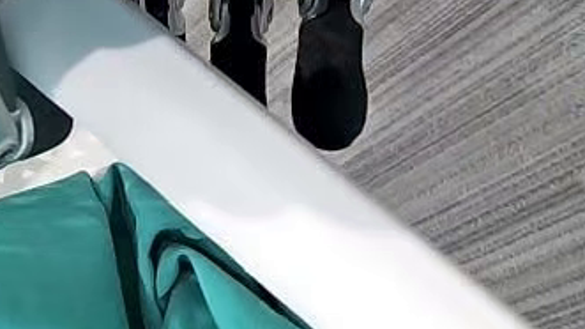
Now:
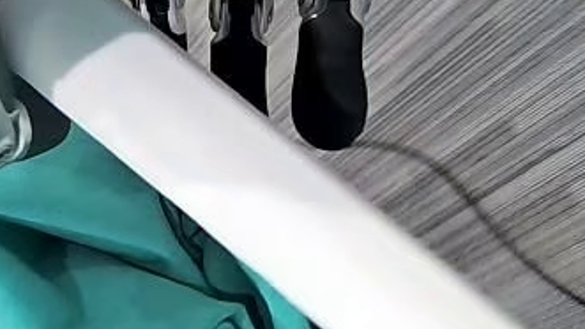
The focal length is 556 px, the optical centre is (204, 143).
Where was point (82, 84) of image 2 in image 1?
moved
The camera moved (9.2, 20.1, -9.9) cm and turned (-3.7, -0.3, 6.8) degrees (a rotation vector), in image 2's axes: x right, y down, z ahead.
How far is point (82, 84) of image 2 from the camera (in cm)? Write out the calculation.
Match in image 1: it moved, so can't triangulate
Depth by eye ≈ 9.0 cm
